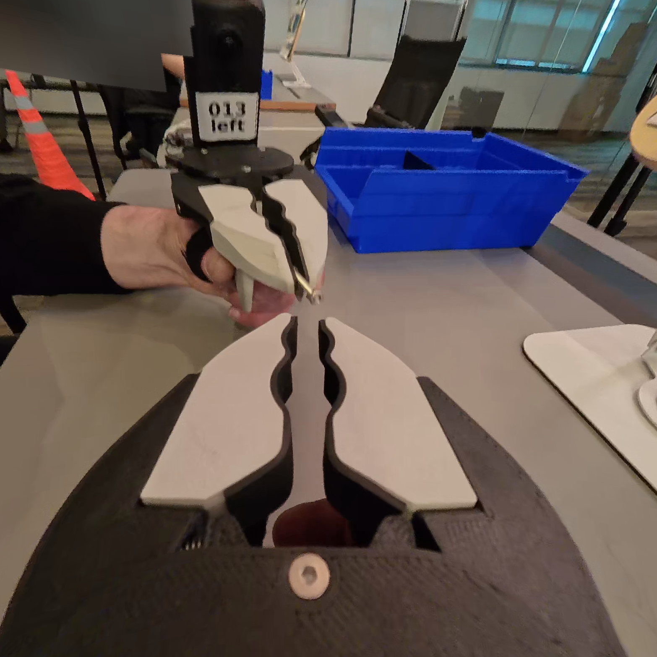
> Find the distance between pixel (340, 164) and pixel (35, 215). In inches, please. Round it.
16 inches
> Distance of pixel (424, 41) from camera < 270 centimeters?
Yes
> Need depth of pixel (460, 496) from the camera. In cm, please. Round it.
7 centimeters
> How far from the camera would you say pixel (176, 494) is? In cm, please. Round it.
6 centimeters
